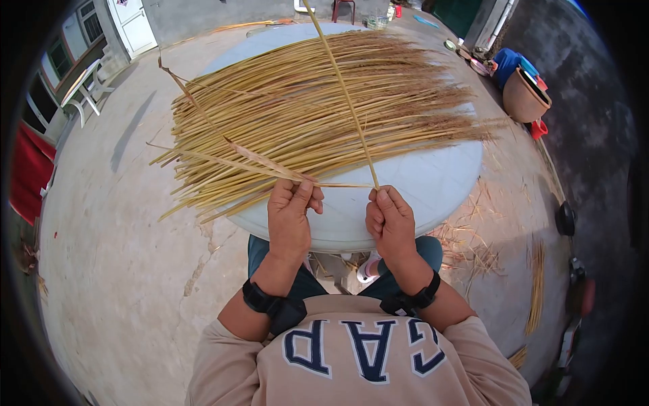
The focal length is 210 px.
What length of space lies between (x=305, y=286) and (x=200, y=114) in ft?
1.59

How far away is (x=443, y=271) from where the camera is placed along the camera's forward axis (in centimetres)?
101.5

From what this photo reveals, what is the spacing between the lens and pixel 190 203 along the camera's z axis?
33.3 centimetres

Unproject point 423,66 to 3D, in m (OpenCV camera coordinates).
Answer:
(0.321, -0.444, 0.526)

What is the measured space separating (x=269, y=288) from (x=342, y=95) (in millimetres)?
420

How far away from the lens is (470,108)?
47.5 centimetres

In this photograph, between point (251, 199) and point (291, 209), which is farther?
point (251, 199)

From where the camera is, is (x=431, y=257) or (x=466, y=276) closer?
(x=431, y=257)

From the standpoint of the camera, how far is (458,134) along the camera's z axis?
424 mm

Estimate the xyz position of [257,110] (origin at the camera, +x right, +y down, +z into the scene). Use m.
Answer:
(-0.151, -0.197, 0.407)

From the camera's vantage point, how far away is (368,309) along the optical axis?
362 mm

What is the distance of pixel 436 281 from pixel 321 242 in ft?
0.68

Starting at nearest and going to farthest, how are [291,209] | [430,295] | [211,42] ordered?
[291,209]
[430,295]
[211,42]

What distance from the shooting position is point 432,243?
1.953 feet

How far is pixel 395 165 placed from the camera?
1.289ft

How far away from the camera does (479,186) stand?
1226 mm

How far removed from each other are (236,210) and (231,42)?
7.364ft

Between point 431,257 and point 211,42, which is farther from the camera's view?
point 211,42

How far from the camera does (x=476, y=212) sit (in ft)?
3.77

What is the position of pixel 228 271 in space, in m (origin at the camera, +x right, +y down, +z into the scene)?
(-0.477, 0.346, 0.898)

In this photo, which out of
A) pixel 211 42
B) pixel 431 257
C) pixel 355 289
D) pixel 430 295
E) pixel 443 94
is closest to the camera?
pixel 430 295

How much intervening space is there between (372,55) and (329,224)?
50.7cm

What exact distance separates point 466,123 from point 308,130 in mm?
429
